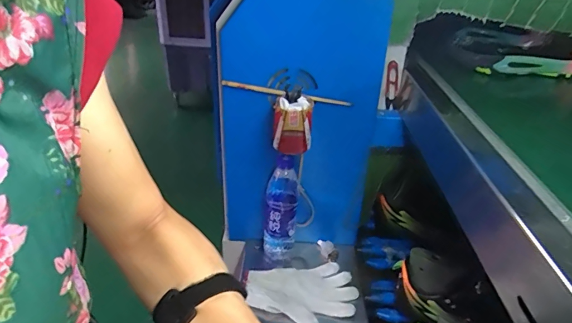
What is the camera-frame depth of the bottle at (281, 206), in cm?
81.1
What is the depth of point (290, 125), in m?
0.681
